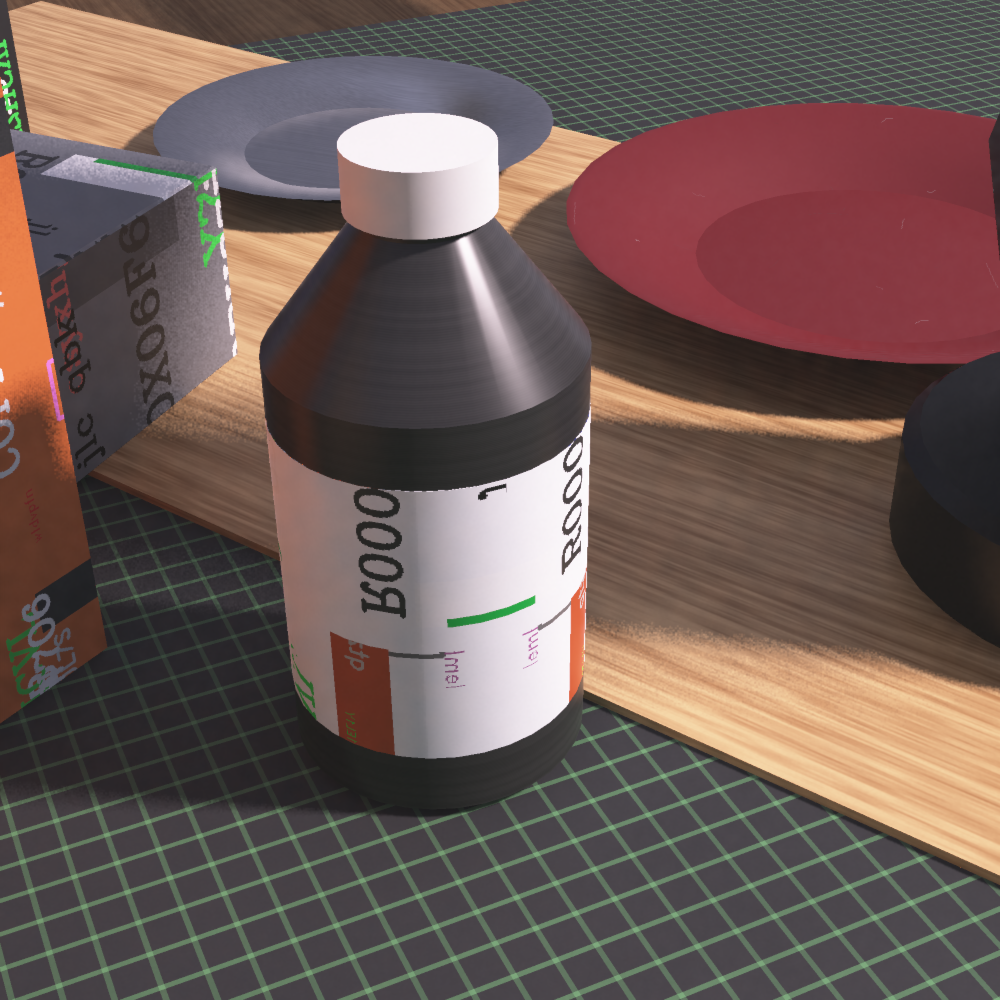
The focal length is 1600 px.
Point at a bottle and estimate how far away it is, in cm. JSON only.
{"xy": [430, 480], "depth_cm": 30.1}
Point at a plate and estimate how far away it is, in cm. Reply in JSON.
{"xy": [321, 100], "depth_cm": 69.8}
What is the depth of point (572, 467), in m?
0.320
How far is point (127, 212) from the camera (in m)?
0.455
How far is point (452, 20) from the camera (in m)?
0.821
